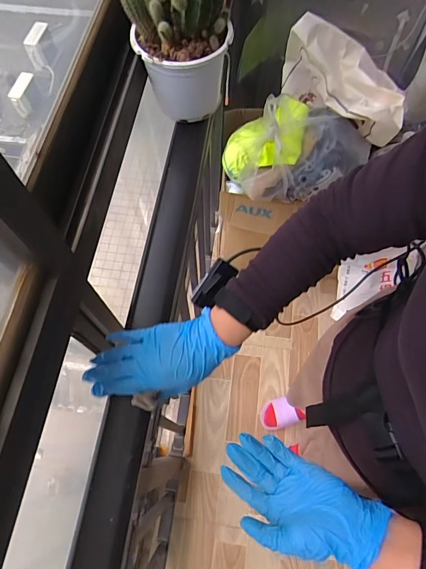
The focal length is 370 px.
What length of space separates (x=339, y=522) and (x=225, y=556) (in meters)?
1.02

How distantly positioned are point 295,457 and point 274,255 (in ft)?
0.78

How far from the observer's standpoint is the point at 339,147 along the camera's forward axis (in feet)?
3.07

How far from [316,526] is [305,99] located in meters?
1.04

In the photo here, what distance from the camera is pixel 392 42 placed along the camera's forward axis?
1440 mm

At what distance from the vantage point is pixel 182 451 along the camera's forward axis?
1203 mm

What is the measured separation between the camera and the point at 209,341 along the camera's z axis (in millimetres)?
437

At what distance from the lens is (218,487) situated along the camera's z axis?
121.0 cm

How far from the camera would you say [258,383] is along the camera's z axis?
136.9 centimetres

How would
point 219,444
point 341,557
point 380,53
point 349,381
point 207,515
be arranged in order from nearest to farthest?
1. point 341,557
2. point 349,381
3. point 207,515
4. point 219,444
5. point 380,53

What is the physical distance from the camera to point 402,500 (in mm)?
397

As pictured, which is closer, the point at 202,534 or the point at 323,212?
the point at 323,212

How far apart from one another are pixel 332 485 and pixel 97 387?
28.8 centimetres

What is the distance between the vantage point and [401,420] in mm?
373

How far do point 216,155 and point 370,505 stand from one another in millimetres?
1103

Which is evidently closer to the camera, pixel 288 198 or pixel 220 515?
pixel 288 198

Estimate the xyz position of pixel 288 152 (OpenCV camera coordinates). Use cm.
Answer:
(19.1, -33.2, 93.6)

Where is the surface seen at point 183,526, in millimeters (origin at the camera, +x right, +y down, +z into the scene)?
(-94, 779, 1195)

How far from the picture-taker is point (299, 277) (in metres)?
0.42

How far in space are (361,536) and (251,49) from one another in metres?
1.36

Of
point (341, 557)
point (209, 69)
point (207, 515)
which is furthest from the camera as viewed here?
point (207, 515)

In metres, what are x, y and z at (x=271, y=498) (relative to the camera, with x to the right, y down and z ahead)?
(0.066, 0.240, 0.418)

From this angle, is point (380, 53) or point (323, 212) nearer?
point (323, 212)
